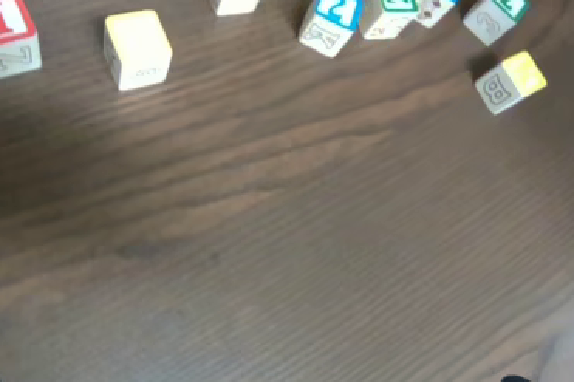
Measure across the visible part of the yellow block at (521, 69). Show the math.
True size ≈ 2.9 cm
Edges: (513, 56), (535, 90)
Size in the image = √((535 - 513)² + (90 - 56)²) = 40 px
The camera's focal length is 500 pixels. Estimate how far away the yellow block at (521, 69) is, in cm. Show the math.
Depth = focal length · true size / size in the image = 500 · 2.9 / 40 = 36.2 cm
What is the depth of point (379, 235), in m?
0.33
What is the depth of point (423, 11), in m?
0.38
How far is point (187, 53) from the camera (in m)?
0.32
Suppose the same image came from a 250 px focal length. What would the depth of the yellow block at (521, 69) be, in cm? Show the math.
Depth = focal length · true size / size in the image = 250 · 2.9 / 40 = 18.1 cm
